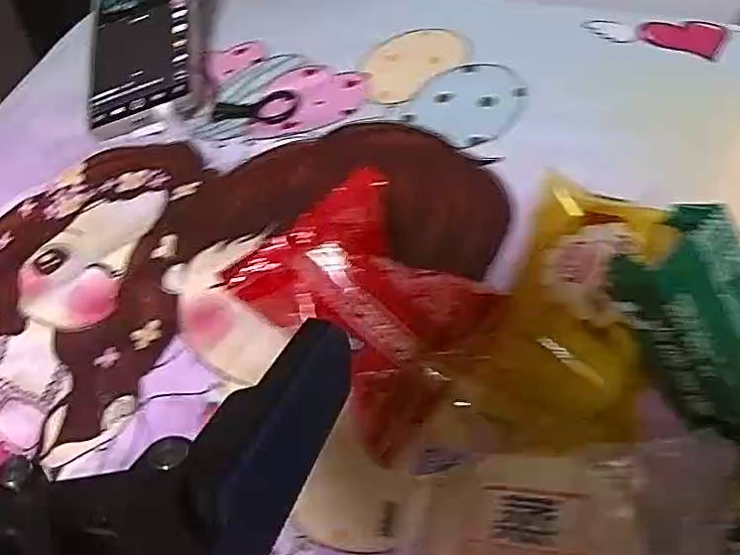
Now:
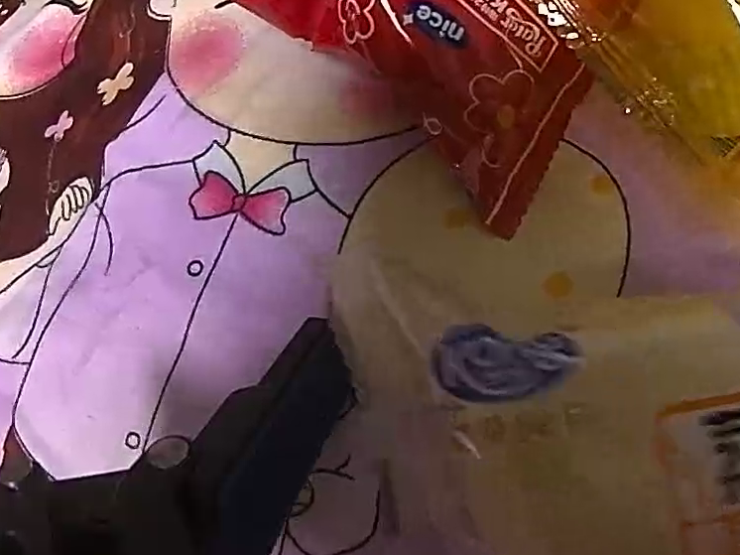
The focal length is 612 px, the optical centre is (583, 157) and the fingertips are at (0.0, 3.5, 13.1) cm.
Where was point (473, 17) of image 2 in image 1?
[364, 337]
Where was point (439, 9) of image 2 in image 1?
[347, 327]
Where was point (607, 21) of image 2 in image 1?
[451, 345]
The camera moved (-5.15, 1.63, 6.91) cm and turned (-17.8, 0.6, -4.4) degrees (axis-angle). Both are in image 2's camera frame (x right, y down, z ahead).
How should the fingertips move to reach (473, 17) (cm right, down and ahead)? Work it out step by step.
In image 1: (364, 337)
Lens distortion: too large to triangulate
Depth ≈ 11.5 cm
Right of the camera = (x - centre x) × depth / focal length = (473 - 583) × 11.5 / 612 = -2.1 cm
Down from the camera = (y - centre y) × depth / focal length = (17 - 157) × 11.5 / 612 = -2.6 cm
Offset = (right, down, depth) - fingertips = (-2.1, -2.6, 11.5) - (0.0, 3.5, 13.1) = (-2.1, -6.1, -1.6) cm
Is that point where the fingertips would close? no
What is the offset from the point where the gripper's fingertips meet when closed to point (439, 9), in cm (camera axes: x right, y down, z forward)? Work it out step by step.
In image 1: (347, 327)
Lens distortion: too large to triangulate
Depth ≈ 11.2 cm
Right of the camera = (x - centre x) × depth / focal length = (439 - 583) × 11.2 / 612 = -2.6 cm
Down from the camera = (y - centre y) × depth / focal length = (9 - 157) × 11.2 / 612 = -2.7 cm
Offset = (right, down, depth) - fingertips = (-2.6, -2.7, 11.2) - (0.0, 3.5, 13.1) = (-2.6, -6.2, -1.9) cm
Is that point where the fingertips would close? no
